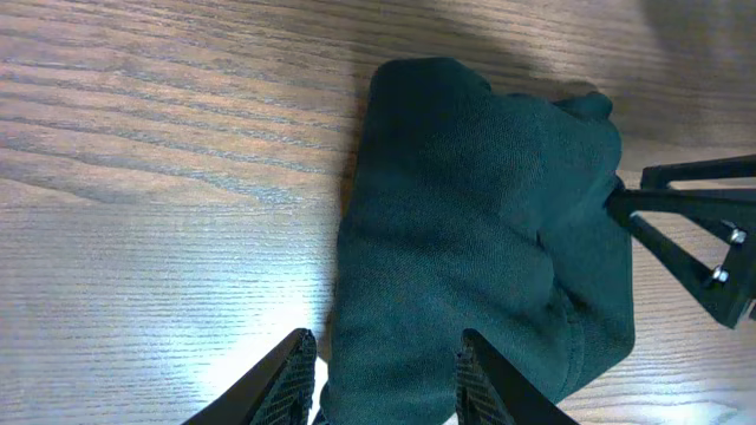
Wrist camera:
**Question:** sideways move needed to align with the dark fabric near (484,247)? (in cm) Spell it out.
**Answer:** five centimetres to the right

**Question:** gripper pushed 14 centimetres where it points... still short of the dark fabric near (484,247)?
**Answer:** no

